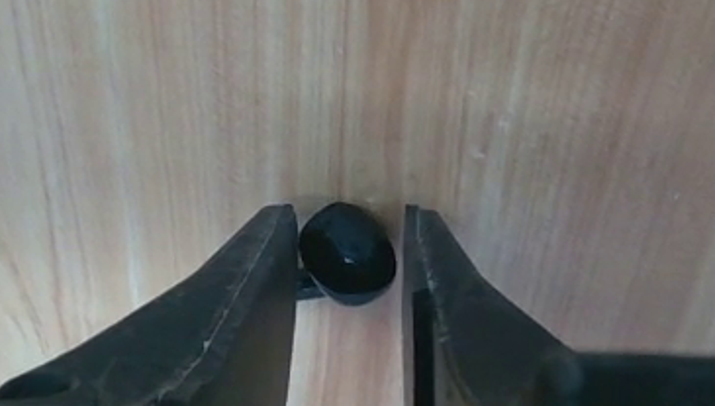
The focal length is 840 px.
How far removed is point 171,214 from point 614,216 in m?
0.081

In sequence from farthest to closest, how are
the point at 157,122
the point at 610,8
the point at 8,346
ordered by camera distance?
1. the point at 8,346
2. the point at 157,122
3. the point at 610,8

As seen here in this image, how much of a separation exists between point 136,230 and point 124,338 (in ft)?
0.249

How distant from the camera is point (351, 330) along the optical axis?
0.172 meters

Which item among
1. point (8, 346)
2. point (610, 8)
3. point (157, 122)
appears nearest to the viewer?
point (610, 8)

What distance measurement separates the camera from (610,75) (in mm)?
131

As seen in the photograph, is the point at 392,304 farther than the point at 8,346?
No

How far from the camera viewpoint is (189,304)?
0.101 meters

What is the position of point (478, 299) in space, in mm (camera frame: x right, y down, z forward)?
(14, 11, 101)

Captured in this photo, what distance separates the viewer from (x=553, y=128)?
5.44 inches

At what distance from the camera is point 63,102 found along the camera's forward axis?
14.9 cm

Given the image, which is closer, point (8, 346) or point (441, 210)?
point (441, 210)

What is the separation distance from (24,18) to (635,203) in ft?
0.357

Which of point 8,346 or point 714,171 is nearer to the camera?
point 714,171

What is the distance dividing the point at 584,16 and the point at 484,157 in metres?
0.030

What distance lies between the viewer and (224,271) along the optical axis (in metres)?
0.113

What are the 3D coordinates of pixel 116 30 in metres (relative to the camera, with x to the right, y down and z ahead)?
(-0.040, -0.029, 0.139)

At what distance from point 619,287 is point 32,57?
0.113 meters

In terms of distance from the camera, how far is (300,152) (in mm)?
148

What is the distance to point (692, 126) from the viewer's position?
0.134 metres

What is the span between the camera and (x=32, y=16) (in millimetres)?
140

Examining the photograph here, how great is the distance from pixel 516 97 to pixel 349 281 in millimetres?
44

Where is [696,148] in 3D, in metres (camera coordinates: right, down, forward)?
(0.056, -0.009, 0.136)
